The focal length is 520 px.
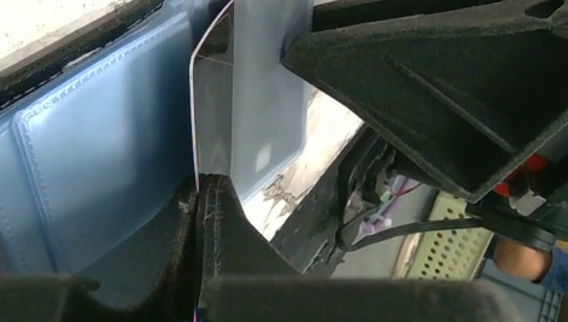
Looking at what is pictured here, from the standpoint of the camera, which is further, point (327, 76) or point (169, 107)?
point (327, 76)

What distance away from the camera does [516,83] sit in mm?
163

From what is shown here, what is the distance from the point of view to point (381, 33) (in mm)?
167

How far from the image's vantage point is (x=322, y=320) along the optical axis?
0.034 meters

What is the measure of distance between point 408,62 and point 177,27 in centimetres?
7.8

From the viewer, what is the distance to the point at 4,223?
98 mm

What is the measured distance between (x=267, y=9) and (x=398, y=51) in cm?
4.4

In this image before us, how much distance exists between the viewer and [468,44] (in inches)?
6.33

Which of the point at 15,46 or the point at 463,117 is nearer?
the point at 15,46

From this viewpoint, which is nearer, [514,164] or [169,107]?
[169,107]

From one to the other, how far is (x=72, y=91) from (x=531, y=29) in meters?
0.121

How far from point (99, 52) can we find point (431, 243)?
2.458ft

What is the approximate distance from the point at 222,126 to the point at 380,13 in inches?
2.91

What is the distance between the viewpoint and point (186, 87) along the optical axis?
0.462 ft

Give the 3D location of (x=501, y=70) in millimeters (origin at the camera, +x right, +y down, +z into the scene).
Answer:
(65, -27, 162)

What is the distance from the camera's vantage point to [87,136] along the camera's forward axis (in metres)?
0.112

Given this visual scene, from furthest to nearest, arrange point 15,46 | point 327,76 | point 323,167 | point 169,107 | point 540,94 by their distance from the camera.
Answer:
point 323,167 > point 327,76 > point 540,94 > point 169,107 > point 15,46

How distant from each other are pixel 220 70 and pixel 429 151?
78mm

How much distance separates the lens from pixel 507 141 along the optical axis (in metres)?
0.170

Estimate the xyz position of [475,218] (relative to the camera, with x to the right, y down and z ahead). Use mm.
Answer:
(134, 40, 387)

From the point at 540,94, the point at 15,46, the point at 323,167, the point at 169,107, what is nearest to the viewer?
the point at 15,46

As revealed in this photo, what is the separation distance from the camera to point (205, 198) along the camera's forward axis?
122 mm

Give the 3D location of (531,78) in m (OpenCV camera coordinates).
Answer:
(0.073, -0.025, 0.161)
